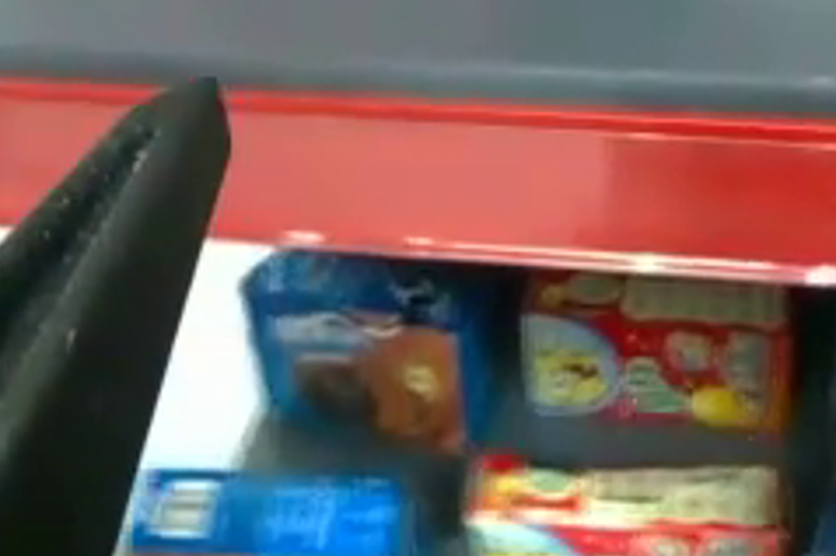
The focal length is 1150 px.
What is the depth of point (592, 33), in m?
0.29
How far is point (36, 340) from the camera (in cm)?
8.6
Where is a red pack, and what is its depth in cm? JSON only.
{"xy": [655, 347], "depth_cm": 67.9}
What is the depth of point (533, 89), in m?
0.28
